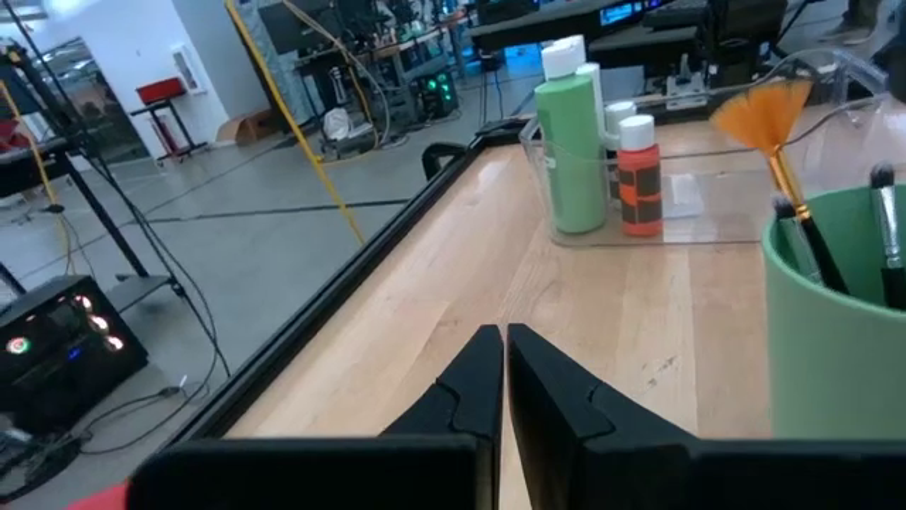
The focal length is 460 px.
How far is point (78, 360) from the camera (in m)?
2.055
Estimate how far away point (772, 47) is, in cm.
61.5
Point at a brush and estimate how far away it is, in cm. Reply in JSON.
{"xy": [756, 118], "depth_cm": 16.5}
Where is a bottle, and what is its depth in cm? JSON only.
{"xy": [640, 153], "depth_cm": 37.9}
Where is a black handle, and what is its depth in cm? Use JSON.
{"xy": [828, 275], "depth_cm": 16.9}
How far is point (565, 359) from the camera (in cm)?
8.4
